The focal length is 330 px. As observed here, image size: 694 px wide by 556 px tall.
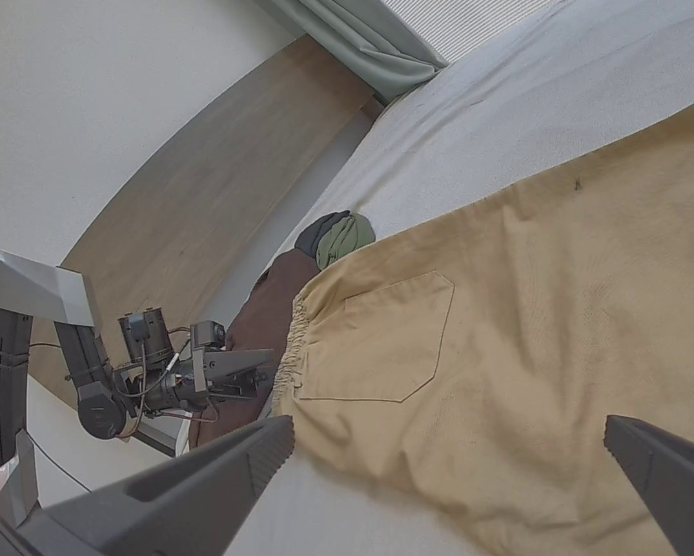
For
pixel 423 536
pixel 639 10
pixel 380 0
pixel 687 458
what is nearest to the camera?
pixel 687 458

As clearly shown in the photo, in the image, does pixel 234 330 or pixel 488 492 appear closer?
pixel 488 492

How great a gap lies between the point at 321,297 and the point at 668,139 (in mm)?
354

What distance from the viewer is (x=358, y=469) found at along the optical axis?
0.21m

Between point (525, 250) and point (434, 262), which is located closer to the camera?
point (525, 250)

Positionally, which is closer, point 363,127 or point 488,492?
point 488,492

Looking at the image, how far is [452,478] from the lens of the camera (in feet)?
0.52

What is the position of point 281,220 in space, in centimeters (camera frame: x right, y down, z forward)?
(-21.9, -18.3, 111.6)

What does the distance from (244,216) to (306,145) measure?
34.6cm

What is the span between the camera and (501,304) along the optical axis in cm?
21.7

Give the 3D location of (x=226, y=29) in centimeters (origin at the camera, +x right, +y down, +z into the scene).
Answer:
(-51.9, -91.3, 110.4)

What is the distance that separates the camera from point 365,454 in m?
0.21

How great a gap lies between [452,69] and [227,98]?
0.76 metres

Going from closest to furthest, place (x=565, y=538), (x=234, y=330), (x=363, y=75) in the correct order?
1. (x=565, y=538)
2. (x=234, y=330)
3. (x=363, y=75)

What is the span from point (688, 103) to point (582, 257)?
0.568ft

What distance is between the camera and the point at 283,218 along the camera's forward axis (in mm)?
1117

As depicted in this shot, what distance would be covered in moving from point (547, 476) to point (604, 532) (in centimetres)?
3.7

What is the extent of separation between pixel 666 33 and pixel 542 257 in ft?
1.12

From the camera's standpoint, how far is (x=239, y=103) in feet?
3.52

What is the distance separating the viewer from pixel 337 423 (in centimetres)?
25.4

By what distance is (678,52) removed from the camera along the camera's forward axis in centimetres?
17.8

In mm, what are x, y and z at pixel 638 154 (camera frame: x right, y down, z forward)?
(193, -84, 160)

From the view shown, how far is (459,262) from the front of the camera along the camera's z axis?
276 millimetres
